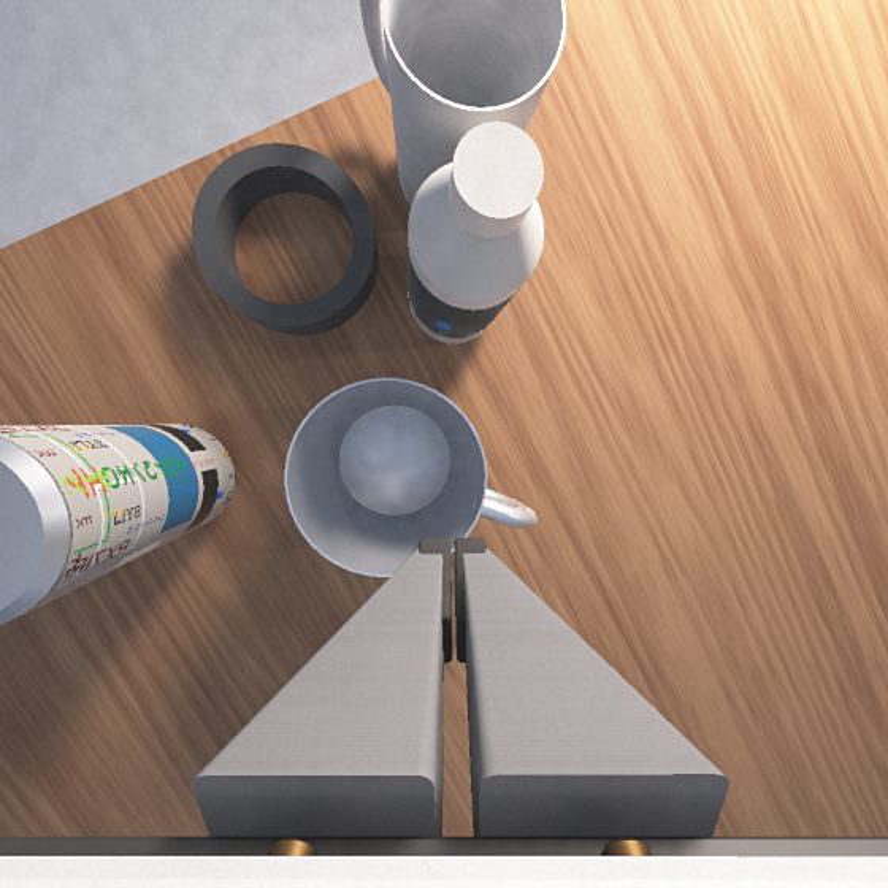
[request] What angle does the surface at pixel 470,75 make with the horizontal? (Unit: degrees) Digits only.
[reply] 87
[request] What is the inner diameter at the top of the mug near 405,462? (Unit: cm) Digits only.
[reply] 8.8
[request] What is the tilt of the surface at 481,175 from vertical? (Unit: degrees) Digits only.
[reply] 90
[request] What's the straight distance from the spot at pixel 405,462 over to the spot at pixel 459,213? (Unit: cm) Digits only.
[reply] 15.1
